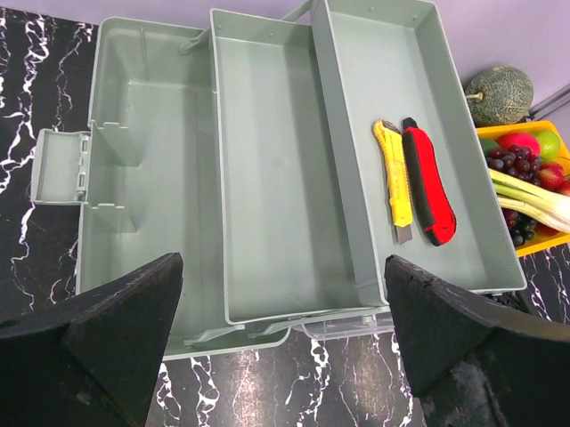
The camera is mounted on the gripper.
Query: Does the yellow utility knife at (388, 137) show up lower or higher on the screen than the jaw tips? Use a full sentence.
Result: In the image, the yellow utility knife at (388, 137) appears higher than the jaw tips.
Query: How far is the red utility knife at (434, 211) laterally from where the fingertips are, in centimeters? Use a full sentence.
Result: The side-to-side move that centers the gripper on the red utility knife at (434, 211) is 15.6 cm to the right.
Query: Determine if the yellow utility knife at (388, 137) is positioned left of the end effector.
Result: No
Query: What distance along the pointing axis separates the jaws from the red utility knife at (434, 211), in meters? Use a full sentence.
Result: For the fingertips to be even with the red utility knife at (434, 211), the arm must advance 0.159 m.
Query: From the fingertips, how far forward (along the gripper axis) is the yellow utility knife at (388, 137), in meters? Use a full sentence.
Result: The approach-axis offset between the TCP and the yellow utility knife at (388, 137) is 0.242 m.
